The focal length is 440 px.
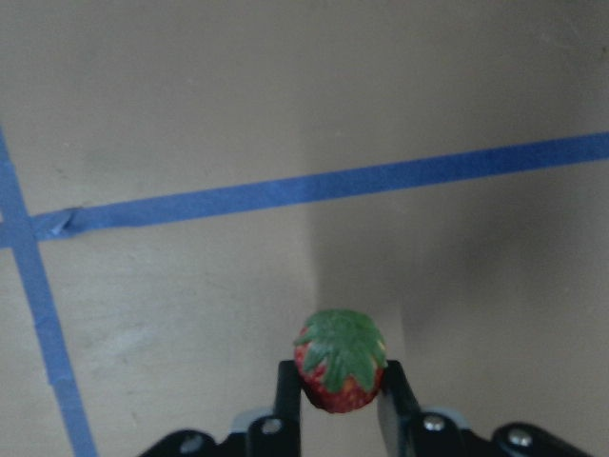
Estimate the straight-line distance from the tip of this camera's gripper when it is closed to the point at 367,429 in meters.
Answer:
0.041

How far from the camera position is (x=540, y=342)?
0.592 feet

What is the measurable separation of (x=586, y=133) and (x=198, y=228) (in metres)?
0.148

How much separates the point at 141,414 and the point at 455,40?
7.46 inches

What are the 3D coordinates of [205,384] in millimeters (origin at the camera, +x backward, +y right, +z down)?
(-181, -41, 63)

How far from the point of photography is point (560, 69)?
156 mm

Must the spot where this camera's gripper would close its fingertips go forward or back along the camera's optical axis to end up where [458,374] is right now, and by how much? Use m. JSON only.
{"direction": "forward", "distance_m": 0.023}

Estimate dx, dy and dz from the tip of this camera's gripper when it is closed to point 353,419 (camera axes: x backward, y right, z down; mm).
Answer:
(-26, 8, 22)

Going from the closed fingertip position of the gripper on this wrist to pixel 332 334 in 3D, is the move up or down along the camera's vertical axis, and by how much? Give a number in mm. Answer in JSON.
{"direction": "up", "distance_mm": 26}

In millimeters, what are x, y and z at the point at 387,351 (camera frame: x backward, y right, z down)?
(-180, 33, 50)

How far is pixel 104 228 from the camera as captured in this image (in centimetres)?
16.5

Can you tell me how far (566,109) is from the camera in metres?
0.159

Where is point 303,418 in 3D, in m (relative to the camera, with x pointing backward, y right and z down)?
(-0.187, -0.001, 0.080)

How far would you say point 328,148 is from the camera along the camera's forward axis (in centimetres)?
16.1

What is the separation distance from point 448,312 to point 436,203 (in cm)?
4.5

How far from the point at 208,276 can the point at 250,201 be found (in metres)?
0.034

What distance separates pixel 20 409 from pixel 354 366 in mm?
147

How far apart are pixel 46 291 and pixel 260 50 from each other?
0.400 feet

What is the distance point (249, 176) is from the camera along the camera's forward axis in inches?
6.39

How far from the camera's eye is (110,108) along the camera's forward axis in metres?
0.156

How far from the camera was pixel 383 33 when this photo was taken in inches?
5.98

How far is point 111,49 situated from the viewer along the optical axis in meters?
0.151
